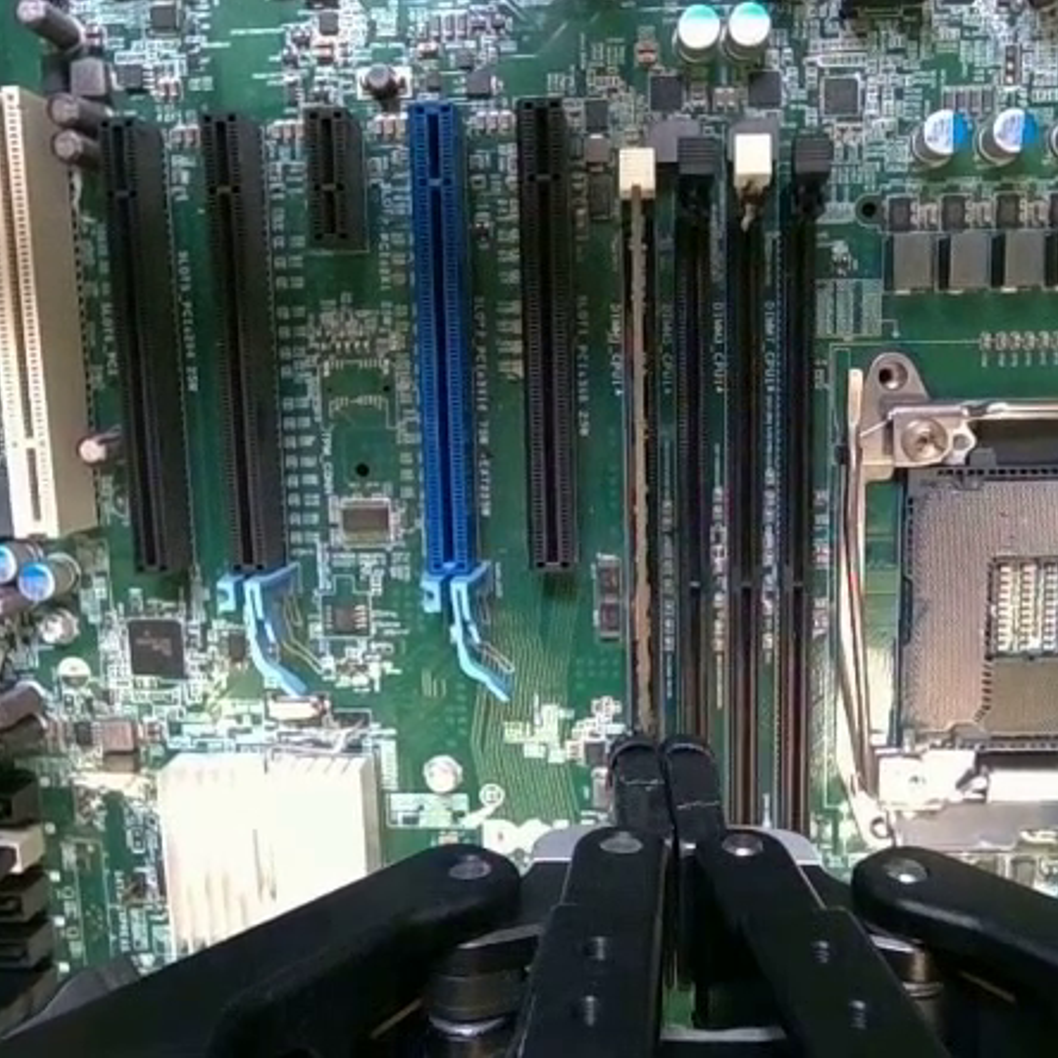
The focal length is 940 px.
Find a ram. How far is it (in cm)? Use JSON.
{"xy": [644, 437], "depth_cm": 18.6}
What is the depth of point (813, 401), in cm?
18.5
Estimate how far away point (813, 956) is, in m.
0.085
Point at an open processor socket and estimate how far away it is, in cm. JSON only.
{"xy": [1035, 606], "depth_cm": 18.9}
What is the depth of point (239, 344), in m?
0.185
